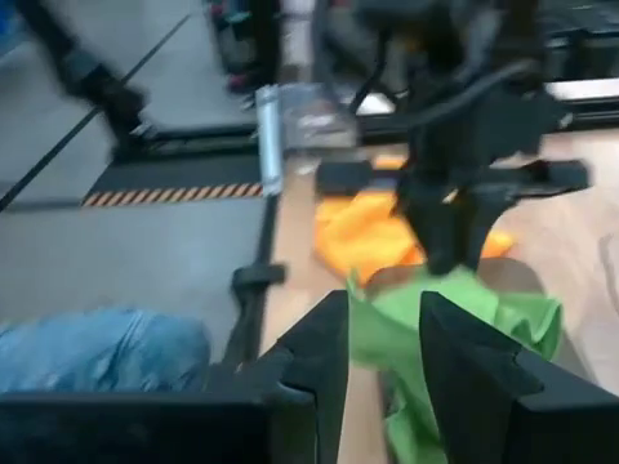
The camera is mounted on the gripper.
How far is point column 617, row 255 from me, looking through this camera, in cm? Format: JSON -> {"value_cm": 42.5}
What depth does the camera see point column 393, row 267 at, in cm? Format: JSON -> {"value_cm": 41.9}
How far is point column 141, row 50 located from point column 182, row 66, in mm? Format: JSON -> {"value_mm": 417}
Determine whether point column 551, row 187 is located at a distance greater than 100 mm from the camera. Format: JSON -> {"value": true}
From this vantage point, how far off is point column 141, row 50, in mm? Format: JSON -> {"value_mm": 3444}
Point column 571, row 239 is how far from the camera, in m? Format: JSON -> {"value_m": 0.451}
